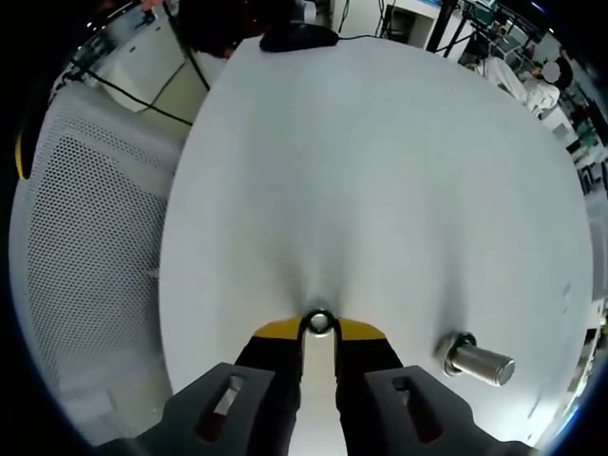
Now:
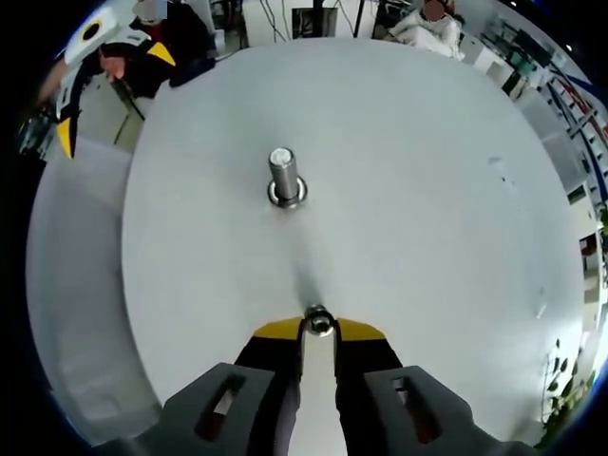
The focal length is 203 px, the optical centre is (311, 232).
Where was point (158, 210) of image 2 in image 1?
[239, 312]
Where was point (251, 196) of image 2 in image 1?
[412, 344]
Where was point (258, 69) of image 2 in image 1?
[411, 84]
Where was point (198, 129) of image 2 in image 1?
[327, 162]
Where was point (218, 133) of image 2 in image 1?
[373, 195]
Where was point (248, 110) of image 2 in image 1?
[418, 167]
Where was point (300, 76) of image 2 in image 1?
[468, 130]
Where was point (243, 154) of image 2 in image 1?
[415, 267]
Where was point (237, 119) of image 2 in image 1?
[402, 177]
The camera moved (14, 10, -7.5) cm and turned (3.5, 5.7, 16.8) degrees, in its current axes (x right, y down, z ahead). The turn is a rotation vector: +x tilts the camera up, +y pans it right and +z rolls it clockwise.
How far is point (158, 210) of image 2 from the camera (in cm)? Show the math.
Match in image 1: (239, 312)
Lens distortion: too large to triangulate
Depth by eye ≈ 18.9 cm
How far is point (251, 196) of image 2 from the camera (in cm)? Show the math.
Match in image 1: (412, 344)
Lens distortion: too large to triangulate
Depth by eye ≈ 19.2 cm
